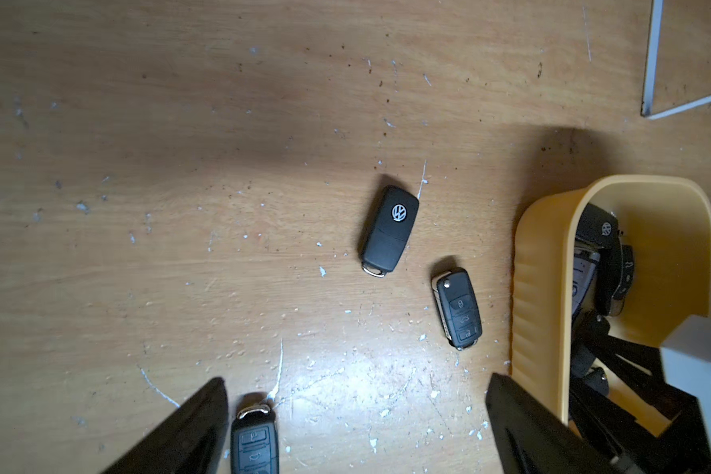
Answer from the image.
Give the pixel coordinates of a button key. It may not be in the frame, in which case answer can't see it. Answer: (458, 310)
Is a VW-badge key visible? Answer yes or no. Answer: yes
